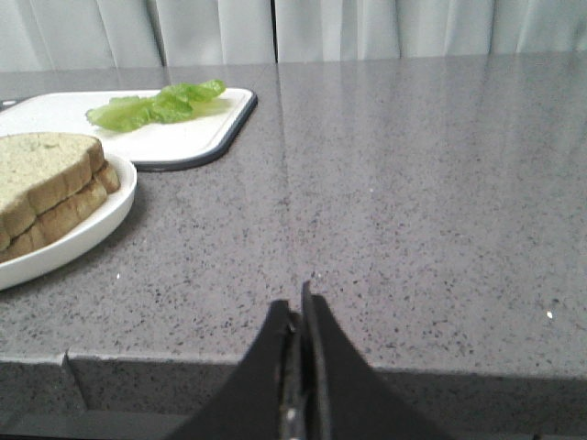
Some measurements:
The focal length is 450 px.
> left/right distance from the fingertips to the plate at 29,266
left by 5.8 in
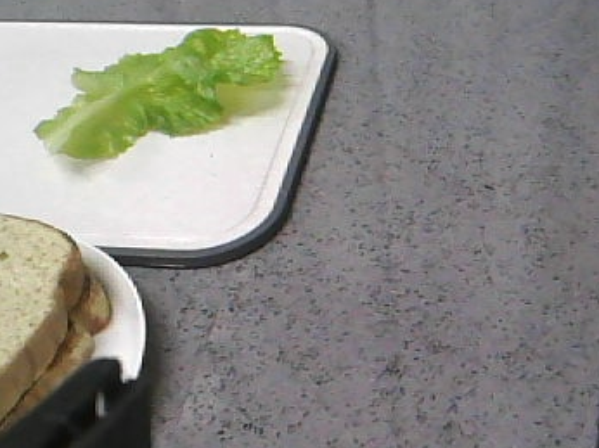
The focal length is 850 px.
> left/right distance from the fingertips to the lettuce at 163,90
left by 4.7 in
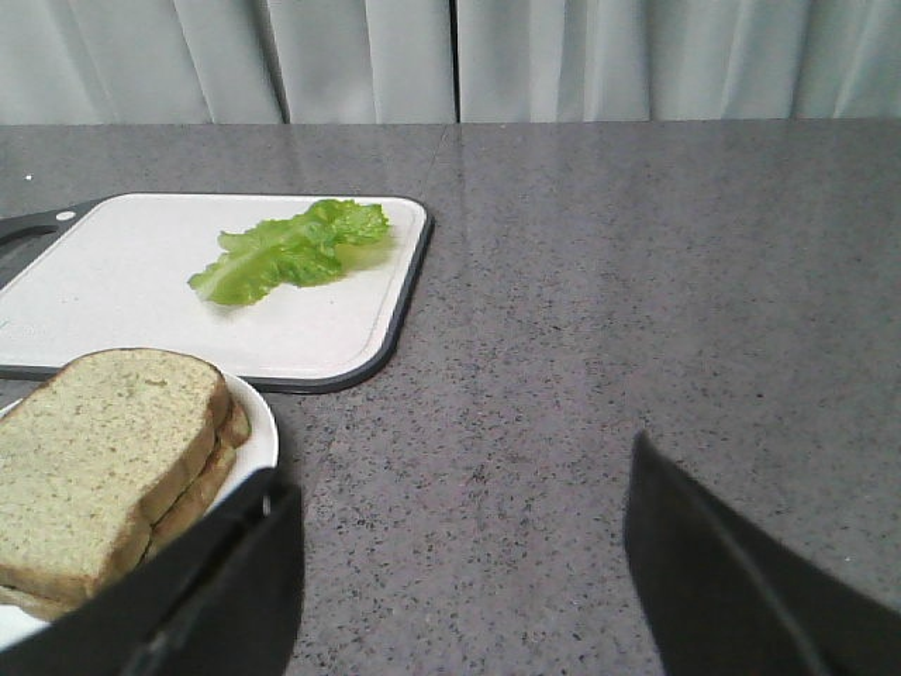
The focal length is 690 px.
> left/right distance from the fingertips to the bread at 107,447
left by 6.6 in
